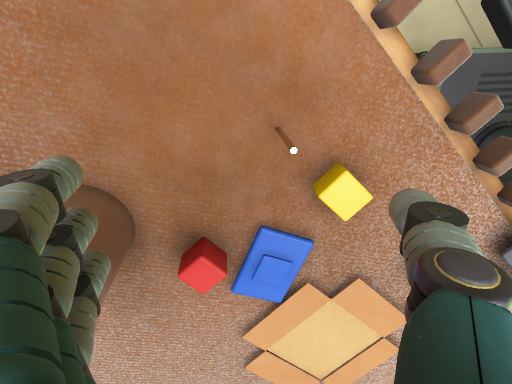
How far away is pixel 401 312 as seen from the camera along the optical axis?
0.51 m

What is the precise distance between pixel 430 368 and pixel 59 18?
0.39m

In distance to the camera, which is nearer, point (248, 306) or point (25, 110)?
point (25, 110)

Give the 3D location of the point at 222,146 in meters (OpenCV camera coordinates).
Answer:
(-0.042, -0.057, 0.354)

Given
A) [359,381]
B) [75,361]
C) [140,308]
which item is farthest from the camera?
[359,381]

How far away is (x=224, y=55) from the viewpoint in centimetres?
31.0

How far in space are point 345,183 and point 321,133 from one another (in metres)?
0.07

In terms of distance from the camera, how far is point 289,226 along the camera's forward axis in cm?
41.5

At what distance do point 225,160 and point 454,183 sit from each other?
33.5 cm

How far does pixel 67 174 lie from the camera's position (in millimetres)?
165

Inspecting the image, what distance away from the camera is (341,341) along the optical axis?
1.737ft

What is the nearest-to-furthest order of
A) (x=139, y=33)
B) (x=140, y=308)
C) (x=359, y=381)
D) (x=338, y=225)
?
(x=139, y=33)
(x=338, y=225)
(x=140, y=308)
(x=359, y=381)

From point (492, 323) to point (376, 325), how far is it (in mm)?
485

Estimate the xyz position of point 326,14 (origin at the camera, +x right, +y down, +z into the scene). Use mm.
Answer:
(76, -192, 303)

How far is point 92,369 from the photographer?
50.5 cm

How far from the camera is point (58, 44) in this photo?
291mm

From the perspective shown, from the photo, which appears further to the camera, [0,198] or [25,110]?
[25,110]

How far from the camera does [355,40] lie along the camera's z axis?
31.7 cm

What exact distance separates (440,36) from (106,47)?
1204mm

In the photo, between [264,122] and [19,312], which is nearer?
[19,312]

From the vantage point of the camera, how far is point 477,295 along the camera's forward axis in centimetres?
10.7

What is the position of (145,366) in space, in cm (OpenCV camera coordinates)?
(-20.3, 32.0, 51.5)

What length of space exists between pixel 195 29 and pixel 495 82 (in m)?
0.98
